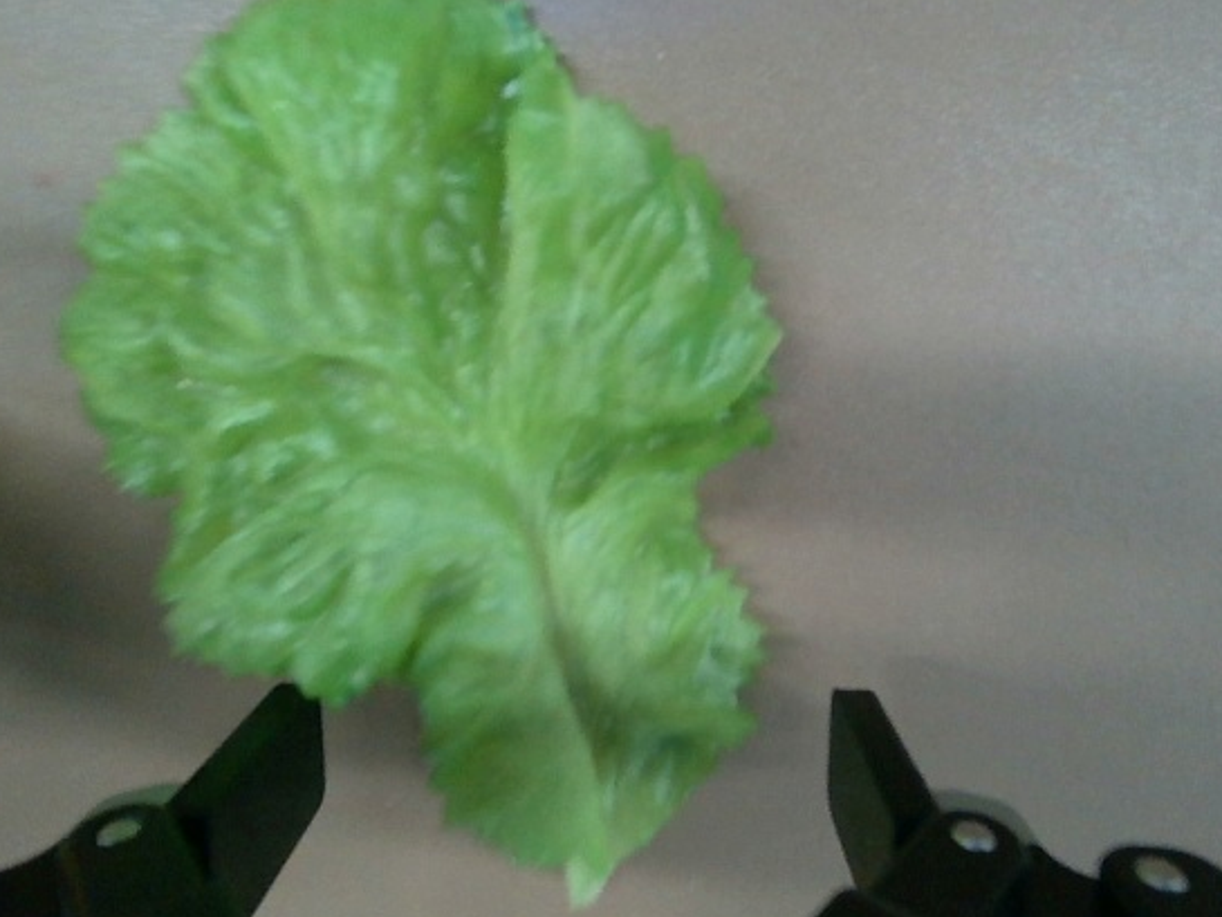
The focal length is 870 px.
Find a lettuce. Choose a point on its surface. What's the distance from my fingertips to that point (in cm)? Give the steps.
Where the fingertips would meet: at (583, 709), depth ≈ 16.4 cm
Lettuce: at (427, 332), depth ≈ 14.4 cm
Ahead = object depth - fingertip depth = 14.4 - 16.4 = -2.0 cm
Right of the fingertips ≈ -2.5 cm
Down from the fingertips ≈ -7.0 cm
Total distance = sqrt(ahead^2 + right^2 + down^2) = sqrt((-2.0)^2 + (-2.5)^2 + (-7.0)^2) = 7.7 cm
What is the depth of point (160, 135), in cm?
14.7
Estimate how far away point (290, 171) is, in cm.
13.4
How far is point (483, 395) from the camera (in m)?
0.146
